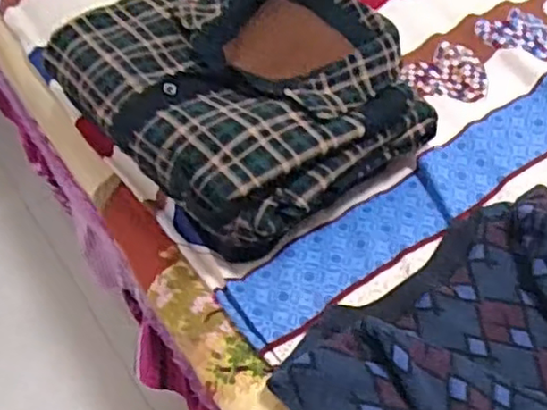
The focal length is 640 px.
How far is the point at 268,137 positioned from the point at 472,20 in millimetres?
364

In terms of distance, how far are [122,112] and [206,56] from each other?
0.096 metres

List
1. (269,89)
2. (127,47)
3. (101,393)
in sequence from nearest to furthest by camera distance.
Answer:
(269,89) < (127,47) < (101,393)

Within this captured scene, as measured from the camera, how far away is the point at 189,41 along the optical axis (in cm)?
64.4

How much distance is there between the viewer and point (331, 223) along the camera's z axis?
0.596 metres

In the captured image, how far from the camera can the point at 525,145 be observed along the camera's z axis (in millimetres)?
636

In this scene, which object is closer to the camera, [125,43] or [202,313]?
[202,313]

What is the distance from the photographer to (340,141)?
0.535m

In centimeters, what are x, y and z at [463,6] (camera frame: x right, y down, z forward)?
(23.0, -23.7, 78.2)

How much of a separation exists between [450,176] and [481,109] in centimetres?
10.7

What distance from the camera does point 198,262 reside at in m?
0.586

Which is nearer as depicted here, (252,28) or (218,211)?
(218,211)

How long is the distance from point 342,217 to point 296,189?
9.0cm

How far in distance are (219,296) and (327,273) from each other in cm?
9.6

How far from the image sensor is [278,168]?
0.507m

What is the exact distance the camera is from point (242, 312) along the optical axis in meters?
0.539

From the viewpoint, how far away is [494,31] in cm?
73.4

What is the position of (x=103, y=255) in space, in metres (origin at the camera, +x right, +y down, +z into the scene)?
(-0.233, 0.074, 0.931)

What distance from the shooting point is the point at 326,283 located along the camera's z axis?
1.802 ft

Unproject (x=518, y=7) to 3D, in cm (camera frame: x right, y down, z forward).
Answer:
(29.7, -23.8, 77.7)

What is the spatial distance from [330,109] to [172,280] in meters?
0.209

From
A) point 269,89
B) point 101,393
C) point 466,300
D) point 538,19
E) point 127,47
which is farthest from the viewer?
point 101,393

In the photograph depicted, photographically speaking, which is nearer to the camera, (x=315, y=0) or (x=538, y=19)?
(x=315, y=0)
